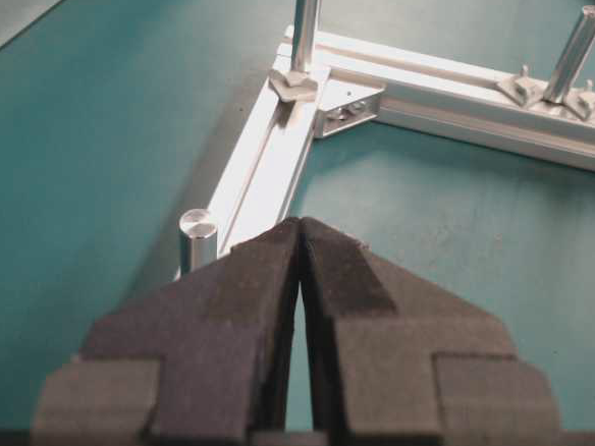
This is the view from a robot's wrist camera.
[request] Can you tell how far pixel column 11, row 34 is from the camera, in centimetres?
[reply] roughly 37.8 centimetres
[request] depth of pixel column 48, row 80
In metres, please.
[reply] roughly 0.353 metres
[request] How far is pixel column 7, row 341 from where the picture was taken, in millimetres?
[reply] roughly 91 millimetres
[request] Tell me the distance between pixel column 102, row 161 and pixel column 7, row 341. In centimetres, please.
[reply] roughly 24.0 centimetres
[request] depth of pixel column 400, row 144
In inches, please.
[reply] roughly 14.0 inches
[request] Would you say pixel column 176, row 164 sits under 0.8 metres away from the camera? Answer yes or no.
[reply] yes
